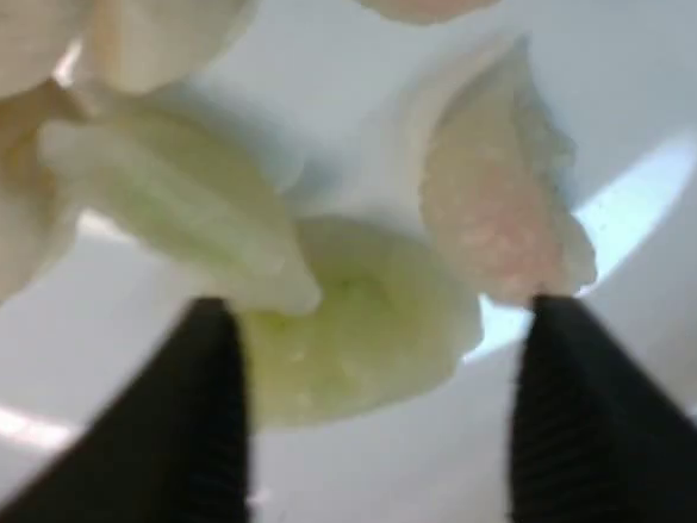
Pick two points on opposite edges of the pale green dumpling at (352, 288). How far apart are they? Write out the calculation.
True size ≈ 3.4 cm
Edges: (341, 215), (373, 410)
Size in the image = √((373 − 341)² + (410 − 215)²) = 198 px
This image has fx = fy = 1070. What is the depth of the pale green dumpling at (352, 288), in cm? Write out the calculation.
Depth = focal length × true size / size in the image = 1070 × 3.4 / 198 = 18.4 cm
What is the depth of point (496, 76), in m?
0.164
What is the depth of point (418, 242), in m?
0.177
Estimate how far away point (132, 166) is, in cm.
15.0
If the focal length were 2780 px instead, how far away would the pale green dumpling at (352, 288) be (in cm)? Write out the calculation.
Depth = focal length × true size / size in the image = 2780 × 3.4 / 198 = 47.7 cm
